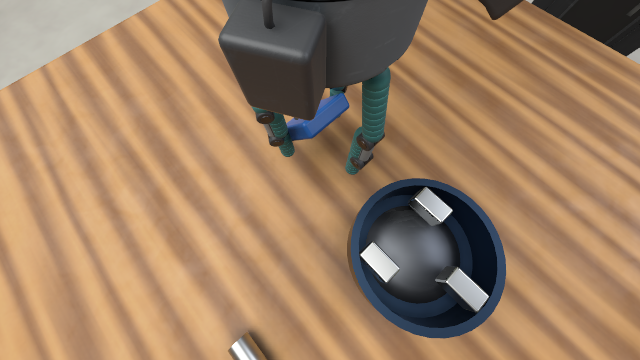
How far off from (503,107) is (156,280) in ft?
1.58

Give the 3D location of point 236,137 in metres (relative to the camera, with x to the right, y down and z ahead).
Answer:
(-0.111, -0.056, 0.314)

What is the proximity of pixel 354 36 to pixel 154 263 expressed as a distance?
0.991ft

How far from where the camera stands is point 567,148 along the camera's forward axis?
0.30 m

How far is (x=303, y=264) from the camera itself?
0.858 feet

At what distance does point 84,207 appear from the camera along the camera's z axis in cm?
28.6

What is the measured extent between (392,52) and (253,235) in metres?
0.23

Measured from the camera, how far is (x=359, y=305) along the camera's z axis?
0.25 meters

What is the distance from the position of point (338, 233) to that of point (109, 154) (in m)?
0.31

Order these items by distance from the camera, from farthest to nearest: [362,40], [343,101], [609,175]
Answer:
[609,175]
[343,101]
[362,40]

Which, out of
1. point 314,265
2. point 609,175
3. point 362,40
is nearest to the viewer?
point 362,40

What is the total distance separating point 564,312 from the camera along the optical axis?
0.797 feet

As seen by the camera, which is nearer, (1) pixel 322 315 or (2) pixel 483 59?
(1) pixel 322 315

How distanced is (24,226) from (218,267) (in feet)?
0.79

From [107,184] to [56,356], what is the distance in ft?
0.59

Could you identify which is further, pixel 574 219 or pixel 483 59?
pixel 483 59

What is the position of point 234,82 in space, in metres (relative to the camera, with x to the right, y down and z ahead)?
(-0.124, -0.141, 0.343)

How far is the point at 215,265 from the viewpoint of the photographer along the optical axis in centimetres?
26.3

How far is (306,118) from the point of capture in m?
0.10

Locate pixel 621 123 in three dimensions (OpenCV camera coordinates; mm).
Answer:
(398, -75, 312)

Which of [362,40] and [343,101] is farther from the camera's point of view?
[343,101]

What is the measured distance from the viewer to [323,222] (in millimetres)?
276

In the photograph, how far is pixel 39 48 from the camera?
1.47 m
